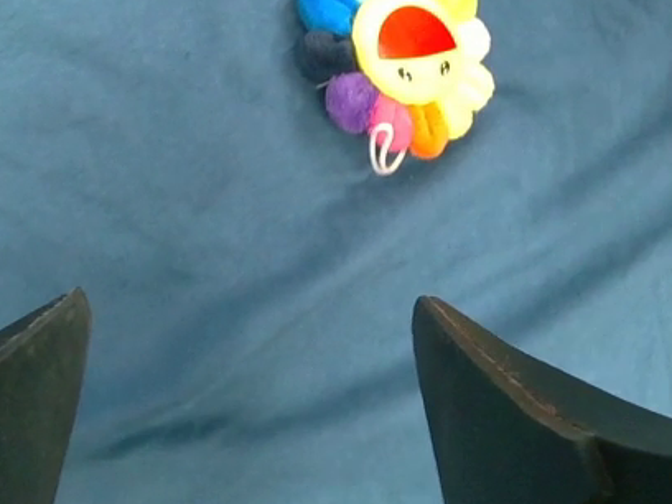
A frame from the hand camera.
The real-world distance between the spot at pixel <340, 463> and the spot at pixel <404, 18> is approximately 147 millimetres.
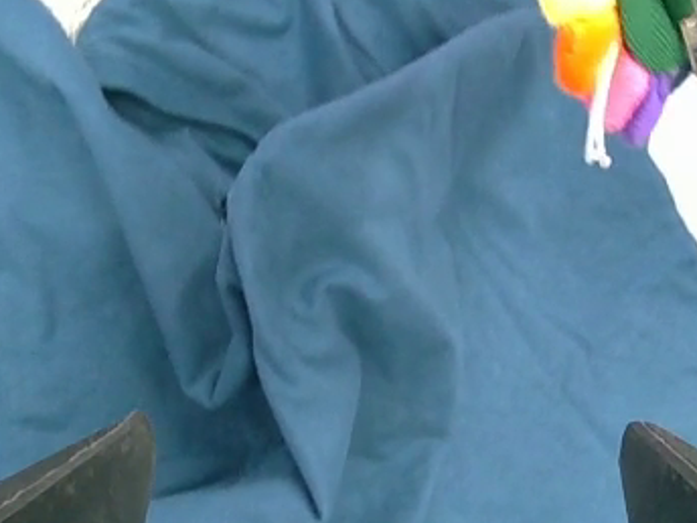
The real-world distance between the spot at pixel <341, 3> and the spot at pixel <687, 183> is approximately 228 millimetres.
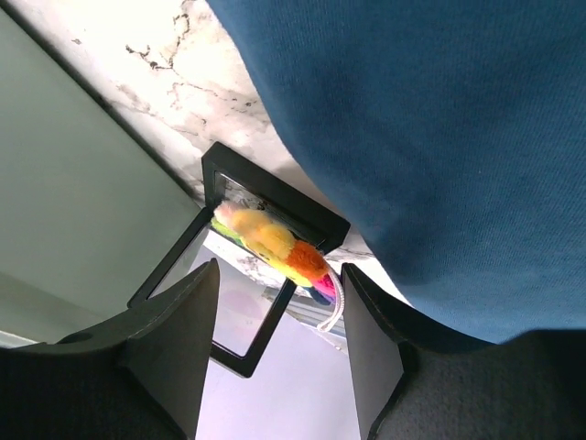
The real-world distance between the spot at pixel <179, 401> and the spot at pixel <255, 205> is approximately 88 millimetres.
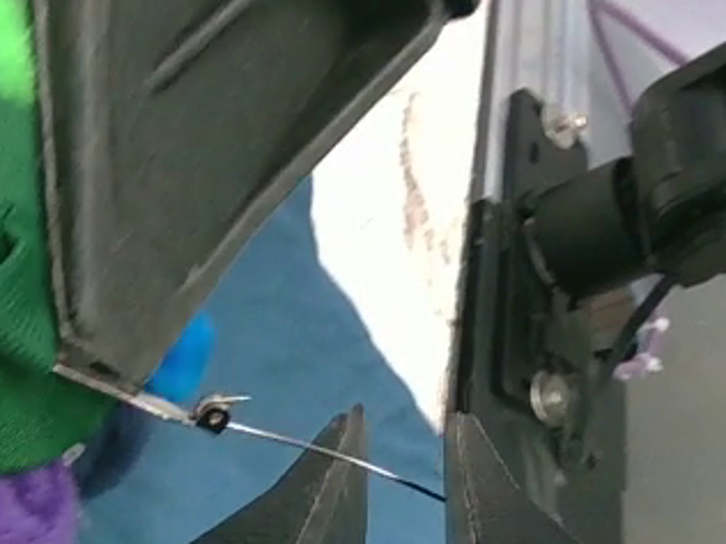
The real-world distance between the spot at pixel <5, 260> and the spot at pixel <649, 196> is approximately 343 millimetres.
